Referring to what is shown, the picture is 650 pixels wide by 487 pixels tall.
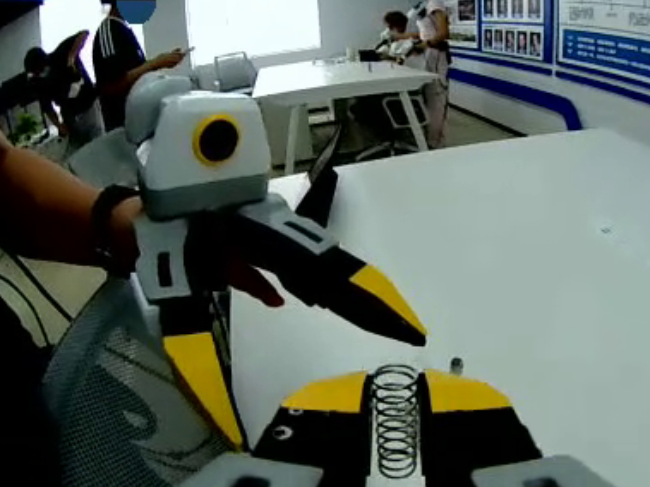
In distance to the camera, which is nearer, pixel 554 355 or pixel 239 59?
pixel 554 355

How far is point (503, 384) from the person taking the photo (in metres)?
0.309

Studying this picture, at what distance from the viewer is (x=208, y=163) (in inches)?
7.16

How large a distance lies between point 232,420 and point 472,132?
3.731 meters

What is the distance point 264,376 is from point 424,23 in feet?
8.656

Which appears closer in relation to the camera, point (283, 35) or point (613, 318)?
point (613, 318)

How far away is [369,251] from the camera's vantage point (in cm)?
54.3

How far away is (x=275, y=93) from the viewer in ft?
6.664

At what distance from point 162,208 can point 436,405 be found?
161 millimetres

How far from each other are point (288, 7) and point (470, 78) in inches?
97.59

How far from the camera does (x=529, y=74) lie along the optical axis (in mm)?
2590

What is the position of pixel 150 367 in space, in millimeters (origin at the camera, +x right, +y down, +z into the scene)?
(-178, 125, 316)

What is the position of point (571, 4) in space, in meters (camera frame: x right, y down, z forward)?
(1.769, -1.777, 1.769)

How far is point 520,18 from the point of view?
2.403 m

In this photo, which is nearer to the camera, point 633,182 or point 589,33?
point 633,182

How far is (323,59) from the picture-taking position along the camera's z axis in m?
4.151

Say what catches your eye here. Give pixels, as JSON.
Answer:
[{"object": "spring", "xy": [395, 419]}]

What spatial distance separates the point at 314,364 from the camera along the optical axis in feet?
1.246
